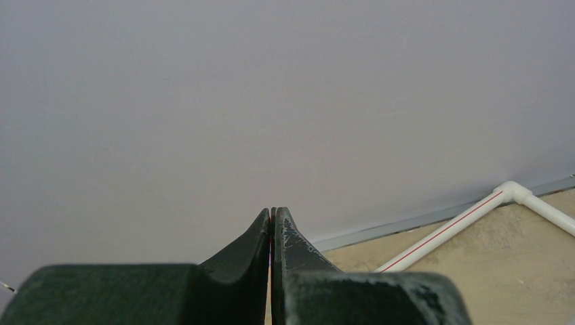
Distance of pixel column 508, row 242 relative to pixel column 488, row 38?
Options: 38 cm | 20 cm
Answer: 38 cm
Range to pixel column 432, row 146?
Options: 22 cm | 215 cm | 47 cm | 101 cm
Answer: 47 cm
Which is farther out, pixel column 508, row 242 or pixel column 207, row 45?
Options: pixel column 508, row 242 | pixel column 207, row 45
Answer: pixel column 508, row 242
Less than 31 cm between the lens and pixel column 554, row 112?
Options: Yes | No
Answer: No
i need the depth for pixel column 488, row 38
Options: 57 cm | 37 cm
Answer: 37 cm
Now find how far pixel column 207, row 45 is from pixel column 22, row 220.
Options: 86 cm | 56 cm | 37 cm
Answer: 37 cm
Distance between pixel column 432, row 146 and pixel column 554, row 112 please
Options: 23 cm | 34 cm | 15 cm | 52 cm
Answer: 23 cm
